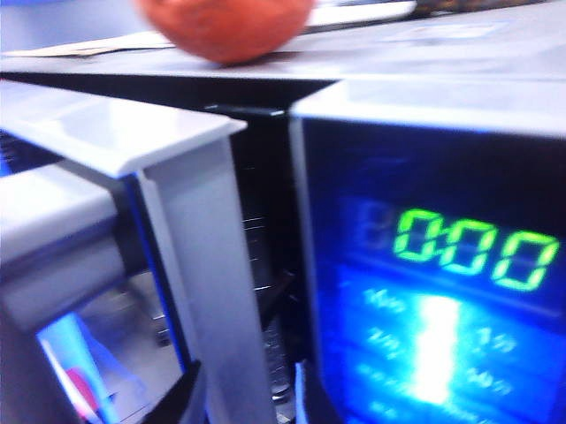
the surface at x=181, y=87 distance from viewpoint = 154 millimeters
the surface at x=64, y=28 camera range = 524 millimeters
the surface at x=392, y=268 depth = 103 millimeters
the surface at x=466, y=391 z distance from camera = 107 millimeters
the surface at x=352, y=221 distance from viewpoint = 104 millimeters
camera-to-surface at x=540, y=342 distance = 88 millimeters
